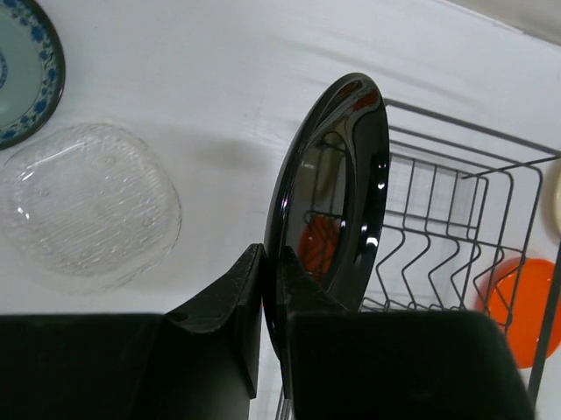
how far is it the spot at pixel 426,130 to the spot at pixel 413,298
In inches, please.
Around 8.0 inches
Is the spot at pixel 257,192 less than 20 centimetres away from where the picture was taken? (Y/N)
N
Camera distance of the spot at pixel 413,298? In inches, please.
Around 16.4 inches
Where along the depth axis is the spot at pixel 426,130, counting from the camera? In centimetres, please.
Around 40.2 centimetres
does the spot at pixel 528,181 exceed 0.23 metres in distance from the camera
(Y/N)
Y
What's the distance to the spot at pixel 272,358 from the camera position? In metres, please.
Around 0.049 metres
